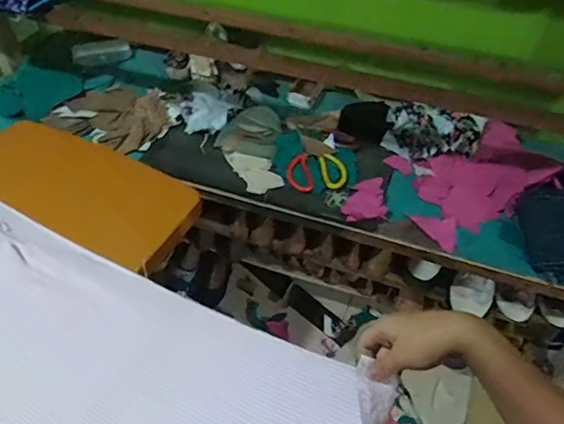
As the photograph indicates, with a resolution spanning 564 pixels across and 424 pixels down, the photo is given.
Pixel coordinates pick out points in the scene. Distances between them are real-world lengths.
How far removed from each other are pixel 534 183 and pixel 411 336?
0.749 meters

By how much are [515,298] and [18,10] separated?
1.219 meters

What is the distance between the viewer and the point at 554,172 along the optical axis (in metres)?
1.054

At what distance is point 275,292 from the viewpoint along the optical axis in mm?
1627

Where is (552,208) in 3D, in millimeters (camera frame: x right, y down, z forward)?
(562, -6, 1026)

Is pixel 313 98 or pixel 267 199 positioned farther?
pixel 313 98

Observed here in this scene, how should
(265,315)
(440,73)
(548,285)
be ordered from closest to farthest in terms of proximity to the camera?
(548,285)
(440,73)
(265,315)

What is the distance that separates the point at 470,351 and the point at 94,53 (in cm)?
133.8

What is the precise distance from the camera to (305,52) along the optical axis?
1187 millimetres

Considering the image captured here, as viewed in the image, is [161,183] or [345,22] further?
[345,22]

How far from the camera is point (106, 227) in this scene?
101.2 centimetres

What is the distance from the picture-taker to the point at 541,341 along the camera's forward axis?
1.279 m

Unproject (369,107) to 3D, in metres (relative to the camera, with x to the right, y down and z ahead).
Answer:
(0.225, -0.268, 1.277)

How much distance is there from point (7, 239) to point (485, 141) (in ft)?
3.277

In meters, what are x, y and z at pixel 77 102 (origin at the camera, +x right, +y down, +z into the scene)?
(-0.500, -0.267, 1.219)

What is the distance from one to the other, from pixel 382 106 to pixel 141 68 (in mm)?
677

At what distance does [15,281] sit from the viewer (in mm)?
769

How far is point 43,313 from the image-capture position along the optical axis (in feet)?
2.435

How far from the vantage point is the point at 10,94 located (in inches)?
49.57

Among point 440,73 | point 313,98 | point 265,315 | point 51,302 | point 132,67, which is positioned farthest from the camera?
point 265,315

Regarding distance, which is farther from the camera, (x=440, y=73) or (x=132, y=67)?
(x=132, y=67)

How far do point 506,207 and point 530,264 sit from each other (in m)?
0.140

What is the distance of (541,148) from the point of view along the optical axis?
50.48 inches
